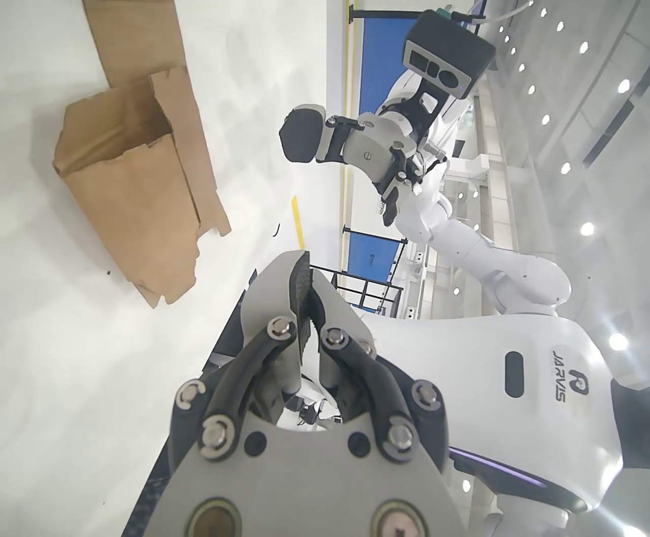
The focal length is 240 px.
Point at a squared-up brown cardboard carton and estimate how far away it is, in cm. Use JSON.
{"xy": [132, 157], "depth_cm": 14.5}
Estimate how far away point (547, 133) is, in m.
4.199
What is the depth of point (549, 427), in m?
0.289
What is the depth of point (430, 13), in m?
0.168
